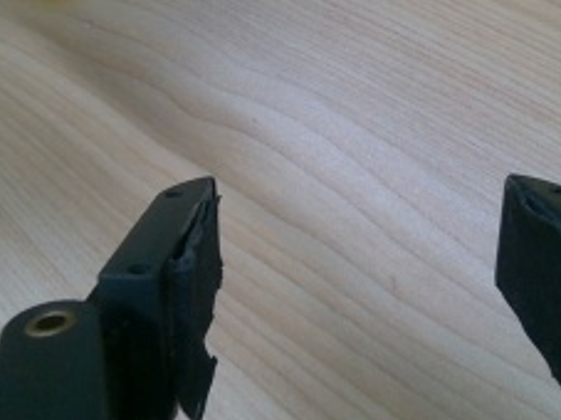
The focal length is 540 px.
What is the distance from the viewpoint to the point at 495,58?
0.188 m

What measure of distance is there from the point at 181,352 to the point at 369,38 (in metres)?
0.157

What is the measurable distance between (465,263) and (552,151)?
4.9 cm

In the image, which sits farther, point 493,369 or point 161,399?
point 493,369

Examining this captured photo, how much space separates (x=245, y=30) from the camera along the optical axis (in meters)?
0.211

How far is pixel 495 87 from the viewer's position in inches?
7.20

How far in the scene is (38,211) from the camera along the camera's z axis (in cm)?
19.2

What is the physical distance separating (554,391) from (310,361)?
6.7 cm

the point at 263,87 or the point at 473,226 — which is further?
the point at 263,87

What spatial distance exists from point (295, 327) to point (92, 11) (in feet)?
0.530

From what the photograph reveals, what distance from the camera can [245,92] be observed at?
199 millimetres

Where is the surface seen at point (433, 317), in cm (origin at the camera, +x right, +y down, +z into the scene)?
(4.5, 3.1, 15.6)

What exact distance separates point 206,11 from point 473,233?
0.454ft

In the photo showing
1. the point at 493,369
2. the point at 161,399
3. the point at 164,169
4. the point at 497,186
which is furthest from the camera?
the point at 164,169

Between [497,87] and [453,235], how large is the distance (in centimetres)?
5.9

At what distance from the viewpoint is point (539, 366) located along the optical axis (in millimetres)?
146

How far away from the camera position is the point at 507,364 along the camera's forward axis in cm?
14.8

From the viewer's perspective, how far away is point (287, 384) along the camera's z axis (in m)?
0.155

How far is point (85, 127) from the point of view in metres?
0.204

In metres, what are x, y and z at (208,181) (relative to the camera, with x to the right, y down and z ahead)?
(-0.013, -0.005, 0.100)

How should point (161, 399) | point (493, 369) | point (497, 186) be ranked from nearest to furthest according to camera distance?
1. point (161, 399)
2. point (493, 369)
3. point (497, 186)

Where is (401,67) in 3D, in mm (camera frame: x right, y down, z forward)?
(45, -52, 193)

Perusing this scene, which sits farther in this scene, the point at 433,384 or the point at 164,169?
the point at 164,169
